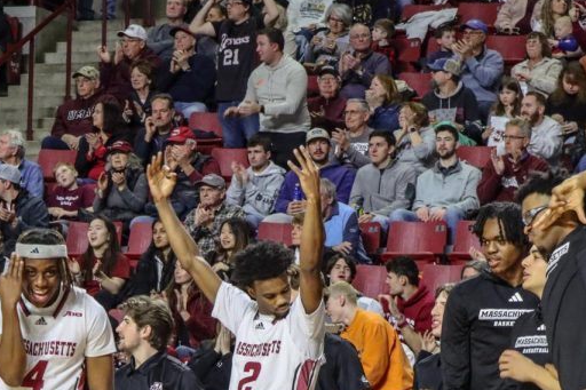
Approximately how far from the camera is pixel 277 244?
318 inches

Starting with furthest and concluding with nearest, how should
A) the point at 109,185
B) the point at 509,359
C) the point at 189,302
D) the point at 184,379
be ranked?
1. the point at 109,185
2. the point at 189,302
3. the point at 184,379
4. the point at 509,359

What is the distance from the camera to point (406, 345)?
1123 cm

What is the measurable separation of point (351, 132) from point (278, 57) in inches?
37.7

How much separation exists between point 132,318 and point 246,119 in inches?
218

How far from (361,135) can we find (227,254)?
360 cm

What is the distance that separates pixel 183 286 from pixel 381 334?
196 cm

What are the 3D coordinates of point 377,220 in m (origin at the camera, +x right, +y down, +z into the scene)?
(0.61, 0.18, 13.16)

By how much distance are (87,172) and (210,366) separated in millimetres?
4628

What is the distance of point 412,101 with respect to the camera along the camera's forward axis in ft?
48.3

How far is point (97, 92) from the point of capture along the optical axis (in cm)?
1596

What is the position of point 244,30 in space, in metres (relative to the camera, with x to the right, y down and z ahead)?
(-0.42, -1.43, 15.59)

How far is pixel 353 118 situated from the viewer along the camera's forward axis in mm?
14318

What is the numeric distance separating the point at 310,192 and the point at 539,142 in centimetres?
628

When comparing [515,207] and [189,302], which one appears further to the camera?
[189,302]

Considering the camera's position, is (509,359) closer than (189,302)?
Yes

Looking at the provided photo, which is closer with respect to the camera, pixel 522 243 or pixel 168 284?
pixel 522 243

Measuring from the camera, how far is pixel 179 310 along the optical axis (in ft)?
39.1

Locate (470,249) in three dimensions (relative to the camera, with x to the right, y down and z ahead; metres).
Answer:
(1.25, 0.39, 12.70)

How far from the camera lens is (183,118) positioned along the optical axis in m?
15.4

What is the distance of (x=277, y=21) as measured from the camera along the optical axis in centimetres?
1631

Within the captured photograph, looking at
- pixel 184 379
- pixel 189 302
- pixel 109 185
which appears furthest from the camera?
pixel 109 185

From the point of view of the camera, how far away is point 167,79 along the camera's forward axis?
1604 cm
